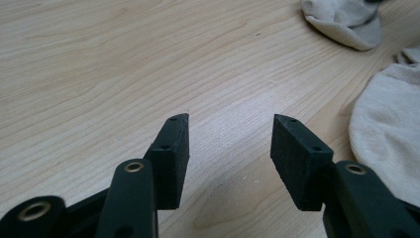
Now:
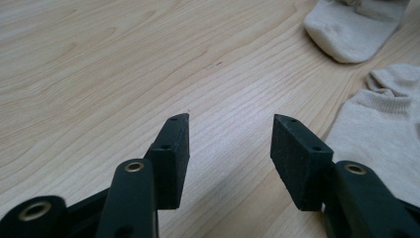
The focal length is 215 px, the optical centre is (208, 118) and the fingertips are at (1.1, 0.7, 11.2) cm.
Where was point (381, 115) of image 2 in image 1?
[411, 86]
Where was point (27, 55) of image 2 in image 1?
[85, 14]
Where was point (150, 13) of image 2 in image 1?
out of view
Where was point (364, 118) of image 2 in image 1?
[393, 87]
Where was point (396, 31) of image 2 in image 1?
out of view
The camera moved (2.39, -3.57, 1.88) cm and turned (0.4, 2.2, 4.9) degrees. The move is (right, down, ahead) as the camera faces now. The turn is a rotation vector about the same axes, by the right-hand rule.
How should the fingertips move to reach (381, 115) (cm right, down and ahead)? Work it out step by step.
Same point in image 1: (411, 86)
Lens distortion: small
Without the rotation = (411, 86) rotated by (-0.4, -2.2, -4.9) degrees = (392, 72)
Disparity in y = 72 - 115 = -43 px
Pixels from centre = 72 - 118 = -46 px
Depth = (focal length * move down - pixels from centre * move ahead) / disparity = (215 * (-3.57) - (-46) * 1.88) / (-43) = (-767.55 - (-86.48)) / (-43) = -681.07 / (-43) = 15.8 cm
Right of the camera = (x - centre x) * depth / focal length = (381 - 208) * 15.8 / 215 = 12.7 cm
Down from the camera = (y - centre y) * depth / focal length = (115 - 118) * 15.8 / 215 = -0.2 cm
Offset = (right, down, depth) - fingertips = (12.7, -0.2, 15.8) - (1.1, 0.7, 11.2) = (11.6, -0.9, 4.6) cm
Is that point where the fingertips would close? no
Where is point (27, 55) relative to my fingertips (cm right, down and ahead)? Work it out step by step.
Same point in image 1: (85, 14)
Lens distortion: small
Without the rotation = (85, 14) rotated by (-0.4, -2.2, -4.9) degrees = (66, 25)
Disparity in x = 66 - 27 = 39 px
Pixels from centre = 66 - 208 = -142 px
Depth = (focal length * move right - pixels from centre * move ahead) / disparity = (215 * 2.39 - (-142) * 1.88) / 39 = (513.85 - (-266.96)) / 39 = 780.81 / 39 = 20.0 cm
Right of the camera ~ -17.1 cm
Down from the camera ~ -6.0 cm
Offset = (right, down, depth) - fingertips = (-17.1, -6.0, 20.0) - (1.1, 0.7, 11.2) = (-18.2, -6.7, 8.8) cm
Is that point where the fingertips would close? no
